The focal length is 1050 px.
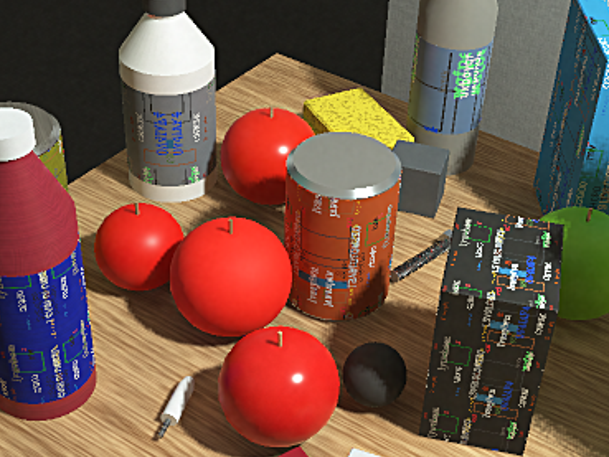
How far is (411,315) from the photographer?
71.5 cm

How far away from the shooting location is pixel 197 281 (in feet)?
2.14

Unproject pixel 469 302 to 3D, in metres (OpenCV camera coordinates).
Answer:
(0.089, 0.040, 0.558)

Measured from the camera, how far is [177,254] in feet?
2.20

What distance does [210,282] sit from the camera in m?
0.65

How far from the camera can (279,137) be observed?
76.7 cm

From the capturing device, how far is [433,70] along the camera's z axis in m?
0.80

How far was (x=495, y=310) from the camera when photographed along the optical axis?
557 mm

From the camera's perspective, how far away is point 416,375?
2.201 ft

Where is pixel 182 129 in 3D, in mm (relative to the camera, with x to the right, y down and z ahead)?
(-89, -73, 771)

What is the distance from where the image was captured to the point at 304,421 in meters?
0.59
